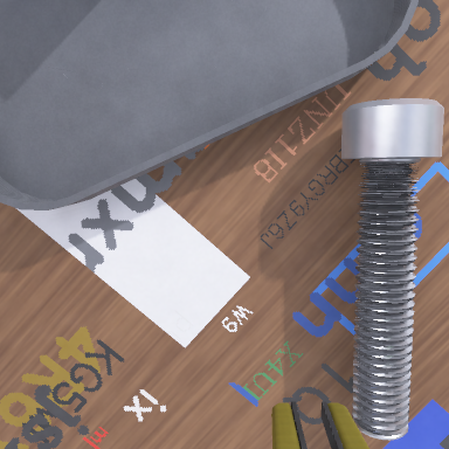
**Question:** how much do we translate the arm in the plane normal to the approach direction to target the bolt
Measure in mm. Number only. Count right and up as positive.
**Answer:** +30, +33

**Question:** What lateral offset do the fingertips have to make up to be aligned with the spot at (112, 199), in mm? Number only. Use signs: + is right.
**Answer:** -63

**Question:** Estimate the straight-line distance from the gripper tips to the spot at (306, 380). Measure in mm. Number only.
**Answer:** 58

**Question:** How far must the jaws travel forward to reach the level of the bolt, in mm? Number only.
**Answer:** 31

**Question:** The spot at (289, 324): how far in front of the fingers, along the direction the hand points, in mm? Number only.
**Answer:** 53

